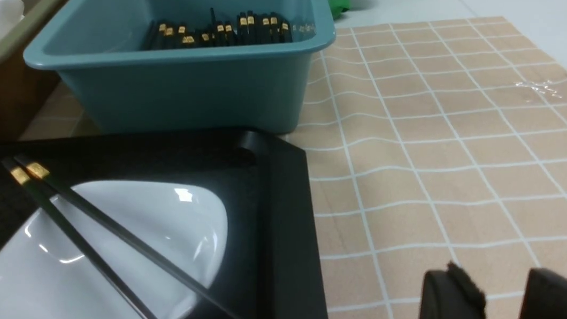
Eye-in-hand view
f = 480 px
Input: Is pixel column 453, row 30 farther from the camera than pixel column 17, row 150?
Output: yes
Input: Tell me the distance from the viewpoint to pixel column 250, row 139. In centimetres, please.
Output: 40.0
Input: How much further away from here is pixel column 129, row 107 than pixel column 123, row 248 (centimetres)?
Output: 8.8
